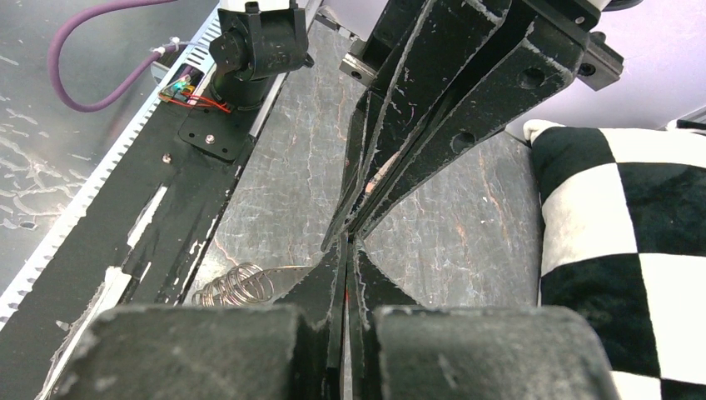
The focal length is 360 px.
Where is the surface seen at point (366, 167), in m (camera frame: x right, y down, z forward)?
(0.006, -0.014, 0.147)

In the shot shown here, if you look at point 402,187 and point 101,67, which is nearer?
point 402,187

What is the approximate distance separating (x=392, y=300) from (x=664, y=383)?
0.50 meters

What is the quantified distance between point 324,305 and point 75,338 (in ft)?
1.10

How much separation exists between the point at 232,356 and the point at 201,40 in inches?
21.32

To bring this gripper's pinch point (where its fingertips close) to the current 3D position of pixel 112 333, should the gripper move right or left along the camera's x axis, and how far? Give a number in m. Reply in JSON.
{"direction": "left", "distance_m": 0.020}

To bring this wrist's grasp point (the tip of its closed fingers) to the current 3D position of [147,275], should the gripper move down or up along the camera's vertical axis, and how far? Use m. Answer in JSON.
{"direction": "down", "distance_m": 0.055}

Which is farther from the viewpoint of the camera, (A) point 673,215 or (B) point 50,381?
(A) point 673,215

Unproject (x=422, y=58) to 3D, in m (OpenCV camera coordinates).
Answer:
(0.023, -0.046, 0.117)

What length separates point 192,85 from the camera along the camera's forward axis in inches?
17.63

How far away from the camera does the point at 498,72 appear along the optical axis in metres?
0.11

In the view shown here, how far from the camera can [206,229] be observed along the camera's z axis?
0.39 metres

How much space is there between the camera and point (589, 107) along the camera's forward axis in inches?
28.56

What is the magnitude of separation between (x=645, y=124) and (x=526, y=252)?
1.330 ft

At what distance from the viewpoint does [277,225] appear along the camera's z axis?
43.0cm

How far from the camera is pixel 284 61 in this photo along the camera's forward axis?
374 millimetres

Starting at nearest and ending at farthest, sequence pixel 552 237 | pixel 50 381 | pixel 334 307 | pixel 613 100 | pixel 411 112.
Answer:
pixel 334 307 < pixel 411 112 < pixel 50 381 < pixel 552 237 < pixel 613 100

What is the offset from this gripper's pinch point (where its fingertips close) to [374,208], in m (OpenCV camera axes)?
(0.011, -0.014, 0.005)

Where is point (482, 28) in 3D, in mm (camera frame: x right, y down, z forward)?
(38, -50, 105)

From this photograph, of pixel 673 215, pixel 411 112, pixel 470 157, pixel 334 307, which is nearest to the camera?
pixel 334 307

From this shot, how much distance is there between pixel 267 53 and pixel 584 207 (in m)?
0.50

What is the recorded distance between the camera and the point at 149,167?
385 mm

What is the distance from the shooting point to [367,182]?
14.9 cm

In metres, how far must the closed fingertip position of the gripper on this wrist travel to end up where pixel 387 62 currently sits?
0.08

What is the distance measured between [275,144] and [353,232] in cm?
34.1

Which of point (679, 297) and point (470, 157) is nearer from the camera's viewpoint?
point (679, 297)

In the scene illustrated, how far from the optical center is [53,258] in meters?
0.32
